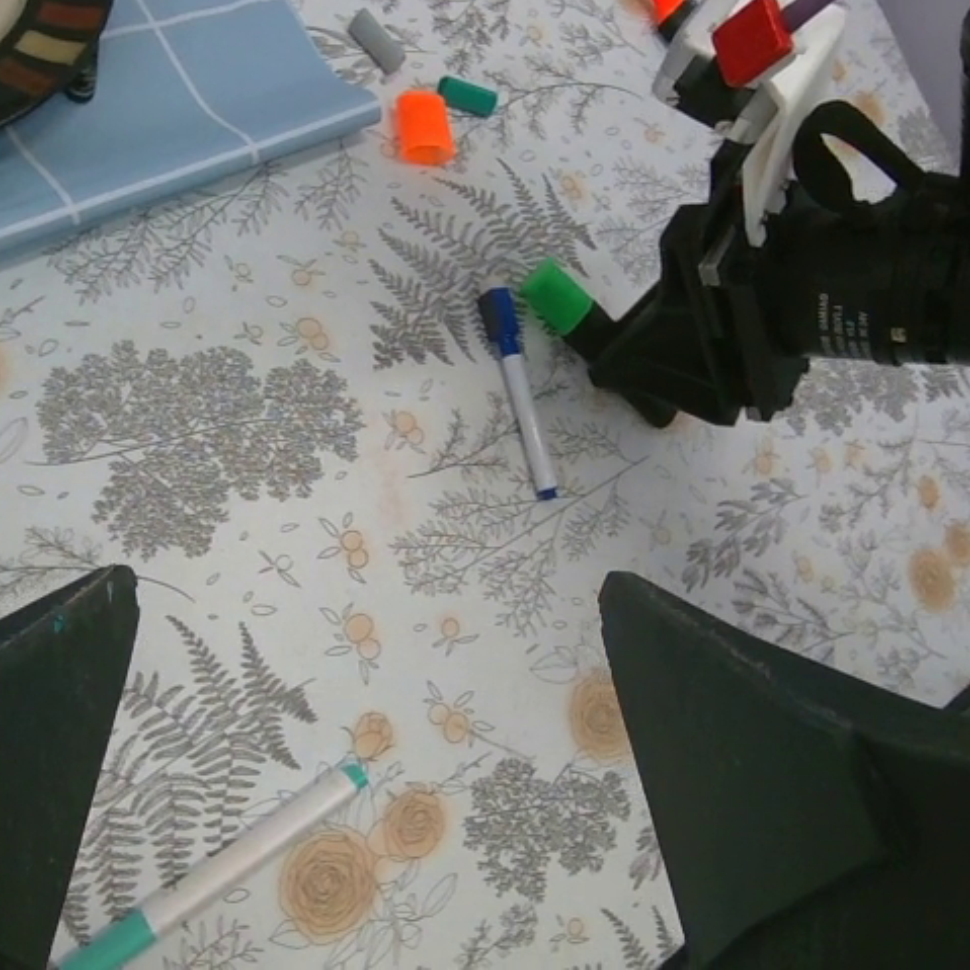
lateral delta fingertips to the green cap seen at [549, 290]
Right by 3.3 inches.
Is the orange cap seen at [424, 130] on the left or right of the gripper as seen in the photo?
Right.
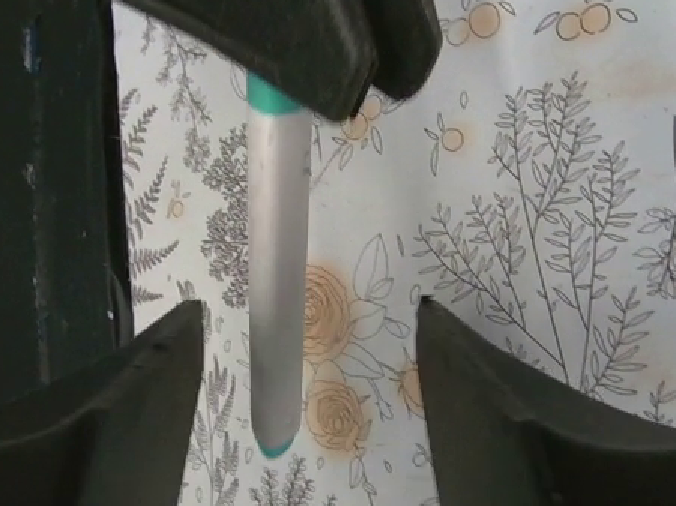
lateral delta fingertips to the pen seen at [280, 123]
Left by 0.2 inches.
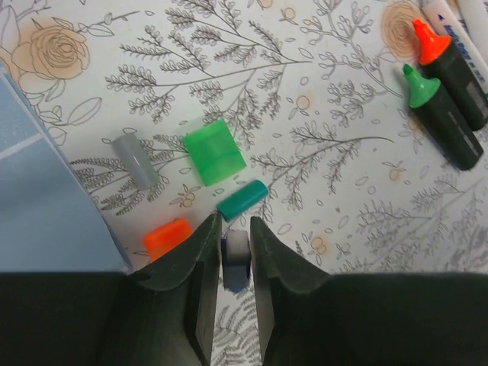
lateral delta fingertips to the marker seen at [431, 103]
Right by 5.2 inches.
